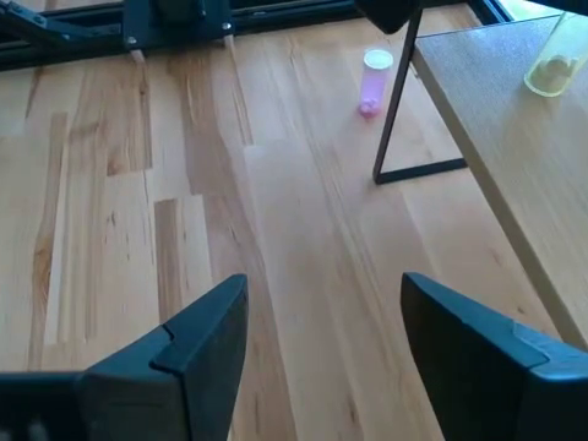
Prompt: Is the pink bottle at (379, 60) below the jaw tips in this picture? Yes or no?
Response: No

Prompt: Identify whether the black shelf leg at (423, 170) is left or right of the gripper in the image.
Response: Right

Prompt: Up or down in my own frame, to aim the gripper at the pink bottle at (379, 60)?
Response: Up

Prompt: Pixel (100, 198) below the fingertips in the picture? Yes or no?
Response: No

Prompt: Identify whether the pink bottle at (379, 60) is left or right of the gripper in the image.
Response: Right

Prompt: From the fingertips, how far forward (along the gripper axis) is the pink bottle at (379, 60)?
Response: Approximately 295 millimetres

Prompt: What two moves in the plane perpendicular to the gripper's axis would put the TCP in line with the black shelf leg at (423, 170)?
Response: 109 millimetres to the right, then 30 millimetres down

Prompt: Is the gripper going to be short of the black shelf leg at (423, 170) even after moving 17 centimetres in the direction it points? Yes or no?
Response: Yes

